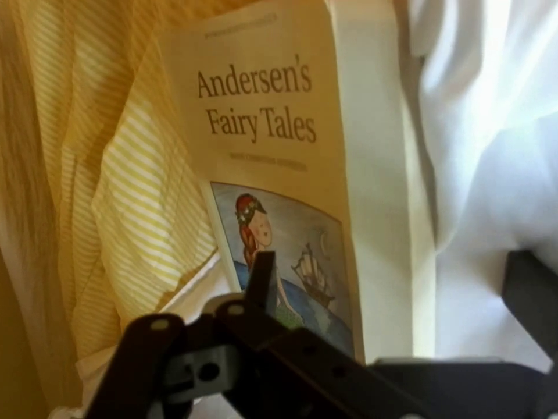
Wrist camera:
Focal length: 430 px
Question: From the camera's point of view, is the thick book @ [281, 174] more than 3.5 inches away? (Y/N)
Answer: Y.

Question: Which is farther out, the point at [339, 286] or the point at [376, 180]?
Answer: The point at [339, 286].

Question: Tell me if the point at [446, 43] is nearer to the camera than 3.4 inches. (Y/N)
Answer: N.

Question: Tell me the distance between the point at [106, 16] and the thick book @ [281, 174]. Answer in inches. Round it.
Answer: 11 inches.

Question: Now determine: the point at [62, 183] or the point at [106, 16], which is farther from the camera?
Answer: The point at [62, 183].

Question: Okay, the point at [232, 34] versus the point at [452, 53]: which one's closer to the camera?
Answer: The point at [452, 53].

